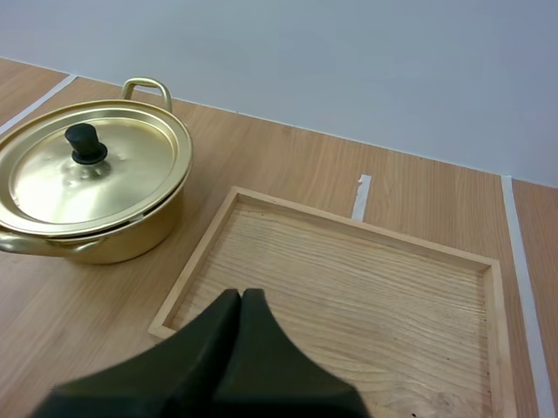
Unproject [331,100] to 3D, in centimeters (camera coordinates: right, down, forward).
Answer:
(6.1, -13.6, 40.9)

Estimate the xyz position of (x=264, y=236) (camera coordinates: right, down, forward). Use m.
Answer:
(-0.016, 0.023, 0.327)

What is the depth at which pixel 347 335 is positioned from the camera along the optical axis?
27.0 cm

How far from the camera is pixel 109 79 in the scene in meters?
0.493

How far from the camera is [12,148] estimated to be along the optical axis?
0.966ft

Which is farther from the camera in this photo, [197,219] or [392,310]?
[197,219]

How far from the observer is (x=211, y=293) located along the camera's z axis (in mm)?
288

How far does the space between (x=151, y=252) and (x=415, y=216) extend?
10.74 inches

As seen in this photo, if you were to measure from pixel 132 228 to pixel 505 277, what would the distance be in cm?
33.9

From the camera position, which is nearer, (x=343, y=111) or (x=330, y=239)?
(x=330, y=239)

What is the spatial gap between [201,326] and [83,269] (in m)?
0.273

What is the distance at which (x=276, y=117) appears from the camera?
0.453m

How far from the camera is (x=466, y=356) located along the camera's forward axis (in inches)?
10.39

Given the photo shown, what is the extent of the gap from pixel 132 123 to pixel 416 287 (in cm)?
31.1

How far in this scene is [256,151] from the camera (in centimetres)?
41.7

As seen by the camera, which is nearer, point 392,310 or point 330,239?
point 392,310

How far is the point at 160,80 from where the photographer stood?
18.29 inches
